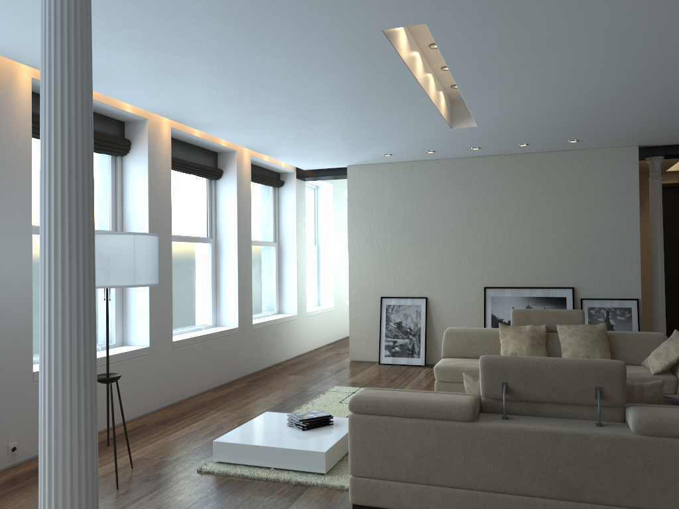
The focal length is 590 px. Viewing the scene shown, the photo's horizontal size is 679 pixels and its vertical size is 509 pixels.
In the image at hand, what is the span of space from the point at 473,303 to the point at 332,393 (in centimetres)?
275

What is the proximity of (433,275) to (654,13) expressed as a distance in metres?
5.32

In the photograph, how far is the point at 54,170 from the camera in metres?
1.87

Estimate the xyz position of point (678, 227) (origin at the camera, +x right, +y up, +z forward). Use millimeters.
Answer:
(5873, 466, 10202)

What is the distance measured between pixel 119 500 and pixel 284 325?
5380mm

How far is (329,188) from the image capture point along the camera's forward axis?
1131 centimetres

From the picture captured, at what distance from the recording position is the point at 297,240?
961cm

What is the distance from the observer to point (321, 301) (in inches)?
447

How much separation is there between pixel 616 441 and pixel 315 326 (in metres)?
7.50

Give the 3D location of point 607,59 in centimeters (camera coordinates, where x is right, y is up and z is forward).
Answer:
(199, 145, 438)

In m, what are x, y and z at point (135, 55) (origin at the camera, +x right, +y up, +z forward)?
(-1.45, 1.42, 4.18)

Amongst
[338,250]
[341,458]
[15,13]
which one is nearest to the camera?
[15,13]

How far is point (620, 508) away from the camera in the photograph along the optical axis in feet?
10.1

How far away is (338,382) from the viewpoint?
7.38 metres

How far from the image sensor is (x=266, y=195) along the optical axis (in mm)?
9420

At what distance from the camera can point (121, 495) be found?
3.85m

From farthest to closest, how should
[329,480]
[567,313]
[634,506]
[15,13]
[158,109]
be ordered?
[567,313] > [158,109] > [329,480] > [15,13] > [634,506]

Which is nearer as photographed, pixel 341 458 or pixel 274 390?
pixel 341 458

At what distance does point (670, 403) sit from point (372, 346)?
4.72 meters

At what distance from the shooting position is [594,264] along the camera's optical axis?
25.8 ft

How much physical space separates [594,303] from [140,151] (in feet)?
19.6

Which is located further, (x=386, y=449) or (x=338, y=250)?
(x=338, y=250)

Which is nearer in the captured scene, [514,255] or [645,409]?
[645,409]
